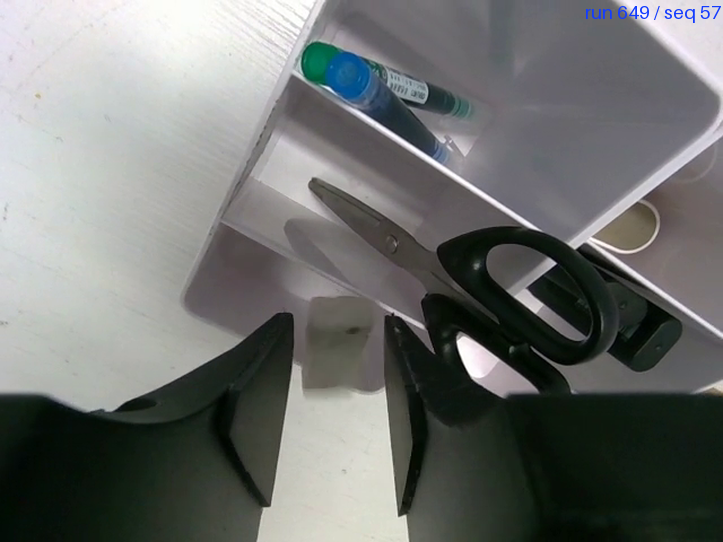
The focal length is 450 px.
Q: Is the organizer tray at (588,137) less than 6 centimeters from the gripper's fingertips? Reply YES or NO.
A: NO.
